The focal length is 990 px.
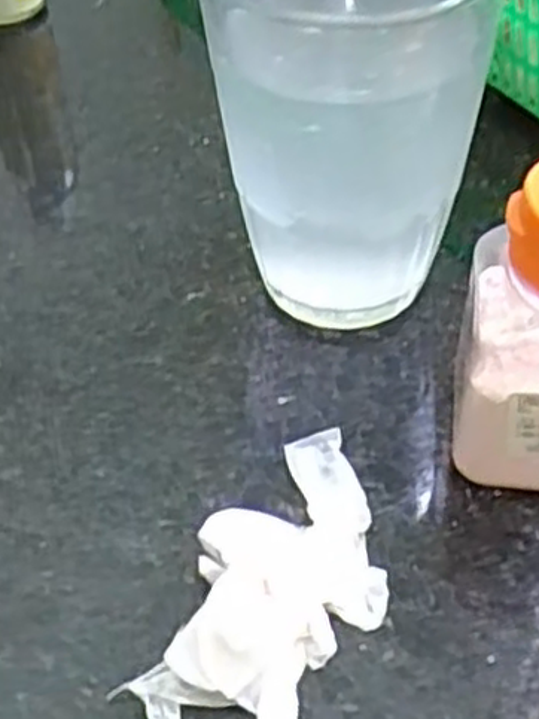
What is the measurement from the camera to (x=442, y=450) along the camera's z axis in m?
0.235

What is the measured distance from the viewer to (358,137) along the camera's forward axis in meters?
0.213

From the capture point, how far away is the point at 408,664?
0.200 metres

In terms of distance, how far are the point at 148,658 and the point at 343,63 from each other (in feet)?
0.415

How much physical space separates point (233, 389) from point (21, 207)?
0.099 meters

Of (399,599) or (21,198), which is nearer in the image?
(399,599)

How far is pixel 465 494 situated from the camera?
0.227m

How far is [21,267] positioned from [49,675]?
5.04 inches

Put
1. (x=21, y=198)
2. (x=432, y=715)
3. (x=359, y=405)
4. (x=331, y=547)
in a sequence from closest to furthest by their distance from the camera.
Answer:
1. (x=432, y=715)
2. (x=331, y=547)
3. (x=359, y=405)
4. (x=21, y=198)

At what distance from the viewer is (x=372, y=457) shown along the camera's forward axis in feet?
0.775

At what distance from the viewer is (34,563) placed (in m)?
0.220

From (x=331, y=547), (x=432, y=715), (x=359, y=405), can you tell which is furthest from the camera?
(x=359, y=405)

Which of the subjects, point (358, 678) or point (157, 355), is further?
point (157, 355)

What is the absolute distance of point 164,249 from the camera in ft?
0.948

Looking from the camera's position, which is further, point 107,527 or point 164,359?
point 164,359

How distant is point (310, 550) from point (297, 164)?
85 millimetres

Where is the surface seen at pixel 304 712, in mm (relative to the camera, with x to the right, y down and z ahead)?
(7, 70, 195)

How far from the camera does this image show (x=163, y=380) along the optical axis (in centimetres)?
25.6

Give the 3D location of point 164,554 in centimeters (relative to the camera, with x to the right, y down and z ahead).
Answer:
(-2.3, 4.4, 22.0)

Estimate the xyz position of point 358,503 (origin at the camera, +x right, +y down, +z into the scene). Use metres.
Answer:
(0.020, 0.033, 0.225)

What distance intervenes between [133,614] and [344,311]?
0.098m

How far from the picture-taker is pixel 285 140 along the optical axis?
0.216m
